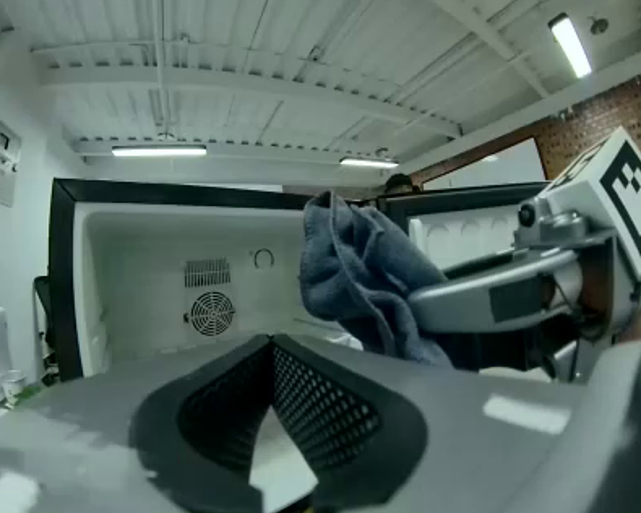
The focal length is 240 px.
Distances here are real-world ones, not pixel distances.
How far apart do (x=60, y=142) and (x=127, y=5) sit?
210.2 centimetres

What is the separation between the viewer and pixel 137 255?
335mm

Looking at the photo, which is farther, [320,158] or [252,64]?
[320,158]

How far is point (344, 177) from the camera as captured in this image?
4418 mm

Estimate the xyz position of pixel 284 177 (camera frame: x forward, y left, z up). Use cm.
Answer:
(399.5, 58.3, 134.0)

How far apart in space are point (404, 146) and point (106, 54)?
4.460 m

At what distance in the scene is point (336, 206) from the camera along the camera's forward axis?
0.165 meters

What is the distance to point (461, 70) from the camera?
2.184m

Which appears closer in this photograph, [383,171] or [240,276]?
[240,276]

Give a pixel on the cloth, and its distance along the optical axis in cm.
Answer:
(361, 275), 15.3 cm

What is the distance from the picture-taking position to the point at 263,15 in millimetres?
1268

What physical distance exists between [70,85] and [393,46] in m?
3.102

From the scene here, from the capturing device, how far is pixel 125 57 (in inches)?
49.28

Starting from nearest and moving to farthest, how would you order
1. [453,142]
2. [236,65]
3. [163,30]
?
[163,30] < [236,65] < [453,142]

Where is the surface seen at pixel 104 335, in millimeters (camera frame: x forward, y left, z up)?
(225, 251, -109)

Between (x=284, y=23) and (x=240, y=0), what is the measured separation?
410mm

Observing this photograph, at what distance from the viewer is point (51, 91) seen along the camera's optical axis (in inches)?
45.10

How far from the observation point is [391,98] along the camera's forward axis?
8.906ft
